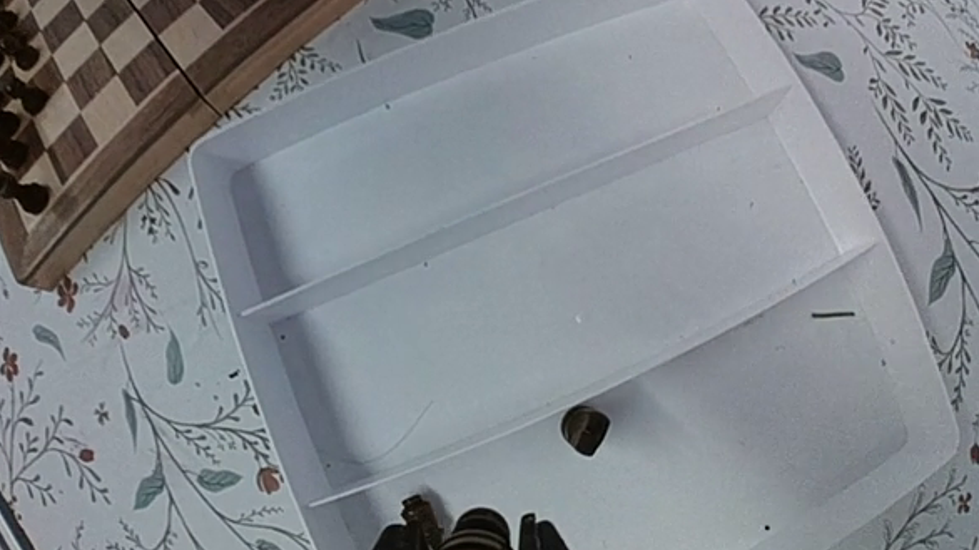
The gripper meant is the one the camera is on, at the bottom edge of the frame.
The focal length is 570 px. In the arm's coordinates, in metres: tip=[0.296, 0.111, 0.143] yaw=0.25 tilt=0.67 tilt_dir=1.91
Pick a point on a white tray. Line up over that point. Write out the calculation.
White tray: pixel (585, 198)
Going straight down, the gripper lands at: (468, 544)
Error right in the image: about 0.045 m
Error up in the image: about 0.109 m
Image right, in the arm's axes = (cos(yaw), sin(yaw)) = (cos(0.25), sin(0.25)) = (0.969, 0.247)
Image up, in the arm's axes = (-sin(yaw), cos(yaw)) = (-0.247, 0.969)
Move = error right * image right + error up * image up = 0.045 * (0.969, 0.247) + 0.109 * (-0.247, 0.969) = (0.017, 0.117) m
Goal = tip + move = (0.296, 0.111) + (0.017, 0.117) = (0.313, 0.228) m
Distance to move = sqrt(0.017^2 + 0.117^2) = 0.118 m
Already lined up (within 0.02 m)? 0.118 >= 0.02, so no
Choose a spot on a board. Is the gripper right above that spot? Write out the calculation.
Board: pixel (154, 24)
Going straight down, the gripper lands at: (468, 544)
Error right in the image: about -0.174 m
Error up in the image: about 0.215 m
Image right, in the arm's axes = (cos(yaw), sin(yaw)) = (cos(0.25), sin(0.25)) = (0.969, 0.247)
Image up, in the arm's axes = (-sin(yaw), cos(yaw)) = (-0.247, 0.969)
Move = error right * image right + error up * image up = -0.174 * (0.969, 0.247) + 0.215 * (-0.247, 0.969) = (-0.222, 0.165) m
Goal = tip + move = (0.296, 0.111) + (-0.222, 0.165) = (0.074, 0.276) m
Distance to move = sqrt((-0.222)^2 + 0.165^2) = 0.277 m
Lined up (within 0.02 m)? 0.277 >= 0.02, so no
